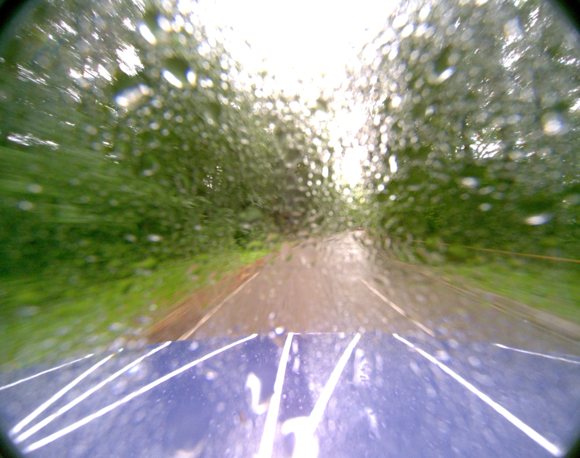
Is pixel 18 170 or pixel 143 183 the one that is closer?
pixel 18 170

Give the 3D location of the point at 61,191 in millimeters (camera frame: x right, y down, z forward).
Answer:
(-4613, -797, 4086)

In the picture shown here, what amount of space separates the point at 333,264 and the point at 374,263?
6.53 feet

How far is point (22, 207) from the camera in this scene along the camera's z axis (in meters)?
3.67

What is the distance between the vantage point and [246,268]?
8412mm

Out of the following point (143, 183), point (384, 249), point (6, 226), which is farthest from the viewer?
point (384, 249)

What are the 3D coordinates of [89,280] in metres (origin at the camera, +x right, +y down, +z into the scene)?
(-5.07, 1.25, 5.13)

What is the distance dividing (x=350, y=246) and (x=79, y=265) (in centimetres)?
1527

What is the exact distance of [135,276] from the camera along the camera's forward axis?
6.15m

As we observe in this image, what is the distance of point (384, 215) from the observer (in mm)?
25820

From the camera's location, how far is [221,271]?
23.7ft

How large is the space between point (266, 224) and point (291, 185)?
238 inches

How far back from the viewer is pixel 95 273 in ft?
18.4

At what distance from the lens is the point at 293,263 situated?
9895 millimetres

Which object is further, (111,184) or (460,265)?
(460,265)

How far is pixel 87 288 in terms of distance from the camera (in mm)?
5079

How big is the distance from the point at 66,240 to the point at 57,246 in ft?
1.85

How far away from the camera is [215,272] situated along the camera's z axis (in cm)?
646

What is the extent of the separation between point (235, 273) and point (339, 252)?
7.58m

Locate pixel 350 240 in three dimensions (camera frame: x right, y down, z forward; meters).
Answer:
(6.41, 1.05, 22.03)

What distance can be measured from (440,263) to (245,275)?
8447 mm

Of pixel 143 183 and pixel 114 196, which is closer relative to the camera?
pixel 114 196

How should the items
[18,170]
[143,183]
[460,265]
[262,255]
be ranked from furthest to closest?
[262,255]
[460,265]
[143,183]
[18,170]
